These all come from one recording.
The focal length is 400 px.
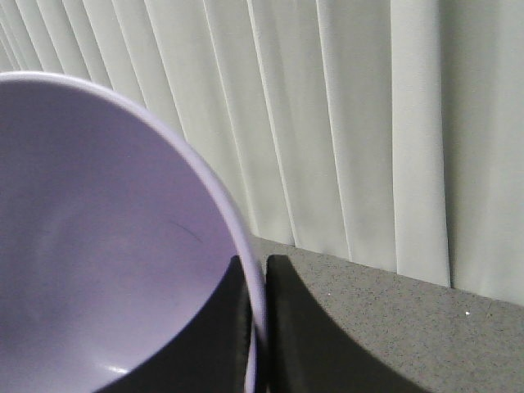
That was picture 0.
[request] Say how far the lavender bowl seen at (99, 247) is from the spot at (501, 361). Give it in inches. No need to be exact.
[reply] 23
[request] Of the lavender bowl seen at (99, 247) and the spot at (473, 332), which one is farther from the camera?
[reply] spot at (473, 332)
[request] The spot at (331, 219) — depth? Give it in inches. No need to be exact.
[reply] 33
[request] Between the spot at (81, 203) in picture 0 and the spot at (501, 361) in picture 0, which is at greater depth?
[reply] spot at (501, 361) in picture 0
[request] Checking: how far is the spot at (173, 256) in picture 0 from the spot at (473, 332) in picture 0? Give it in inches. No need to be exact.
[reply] 23
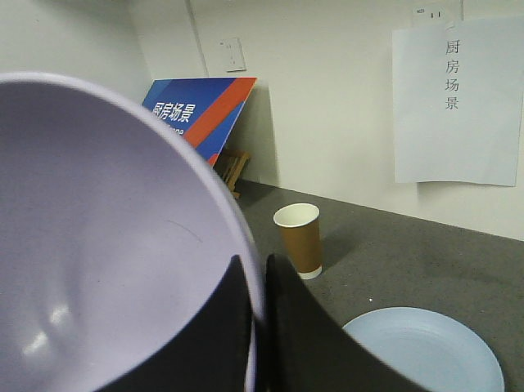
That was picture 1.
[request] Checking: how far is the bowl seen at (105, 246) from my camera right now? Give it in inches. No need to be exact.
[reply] 6
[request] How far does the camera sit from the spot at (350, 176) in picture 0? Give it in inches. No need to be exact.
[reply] 29
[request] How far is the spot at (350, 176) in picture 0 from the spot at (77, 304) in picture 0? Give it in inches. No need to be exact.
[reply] 25
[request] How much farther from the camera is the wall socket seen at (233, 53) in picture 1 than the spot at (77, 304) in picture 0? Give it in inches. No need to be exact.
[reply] 38
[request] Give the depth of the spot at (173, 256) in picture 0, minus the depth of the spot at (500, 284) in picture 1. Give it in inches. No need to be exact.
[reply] -20
